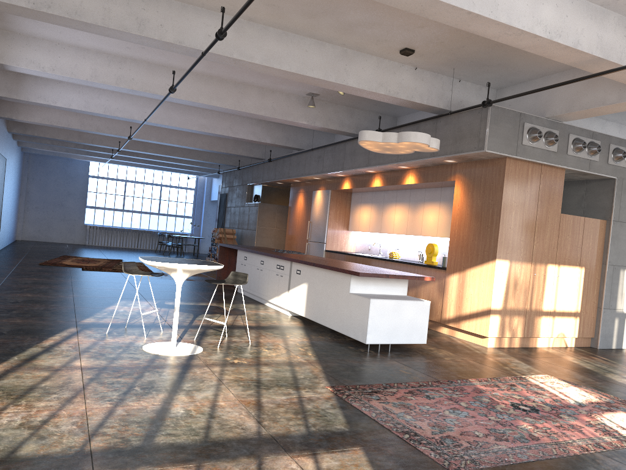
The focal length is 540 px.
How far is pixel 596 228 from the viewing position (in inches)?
336

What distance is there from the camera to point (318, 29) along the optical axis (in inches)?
272

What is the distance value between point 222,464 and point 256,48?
537 centimetres

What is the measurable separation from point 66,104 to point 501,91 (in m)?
8.55

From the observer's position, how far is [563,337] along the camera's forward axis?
8429mm

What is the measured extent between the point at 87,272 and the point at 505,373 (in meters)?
10.0

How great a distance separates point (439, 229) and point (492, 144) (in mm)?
2618

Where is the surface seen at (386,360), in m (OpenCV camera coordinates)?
(0.58, 1.31, 6.26)

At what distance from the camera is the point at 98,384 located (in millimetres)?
4335

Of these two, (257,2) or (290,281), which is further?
(290,281)

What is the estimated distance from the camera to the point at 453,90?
27.3 ft

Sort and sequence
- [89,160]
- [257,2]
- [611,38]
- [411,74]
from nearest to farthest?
[611,38], [257,2], [411,74], [89,160]

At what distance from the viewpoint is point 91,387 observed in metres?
4.26

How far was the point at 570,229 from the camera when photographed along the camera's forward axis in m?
8.28

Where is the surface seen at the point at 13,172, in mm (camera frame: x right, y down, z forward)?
(-10868, -2507, 18216)

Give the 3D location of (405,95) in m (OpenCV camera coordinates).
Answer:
(1.02, -2.22, 7.94)

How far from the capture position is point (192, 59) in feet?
28.4

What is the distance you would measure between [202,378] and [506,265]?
4744 mm

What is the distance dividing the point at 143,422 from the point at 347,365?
2.62 m

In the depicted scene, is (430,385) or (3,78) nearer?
(430,385)

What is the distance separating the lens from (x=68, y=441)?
3.21 meters

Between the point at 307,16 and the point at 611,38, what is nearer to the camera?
the point at 611,38

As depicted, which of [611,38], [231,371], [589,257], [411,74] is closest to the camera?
[231,371]
